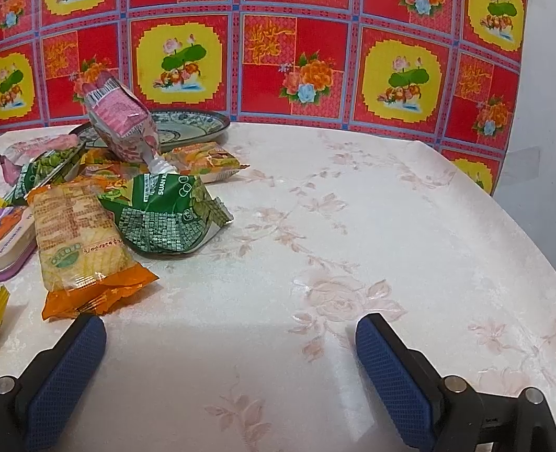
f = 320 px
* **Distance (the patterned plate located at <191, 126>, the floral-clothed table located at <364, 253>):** 27.3 centimetres
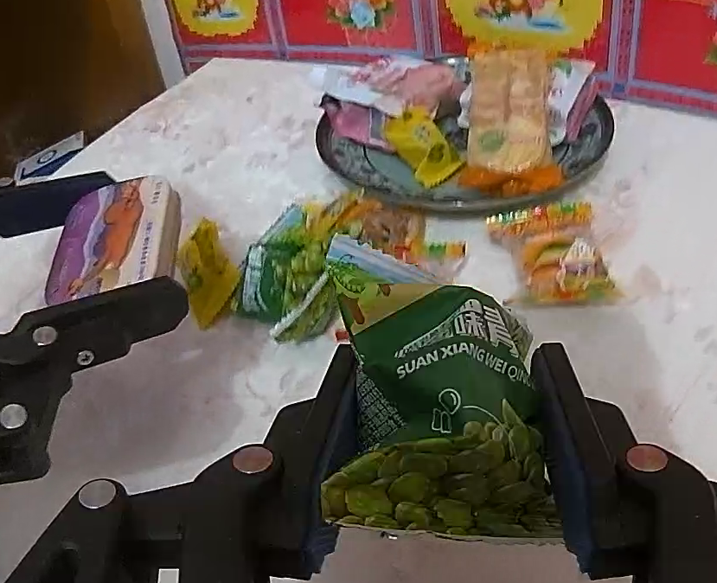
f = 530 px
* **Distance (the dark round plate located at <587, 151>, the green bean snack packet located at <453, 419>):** 22.2 centimetres
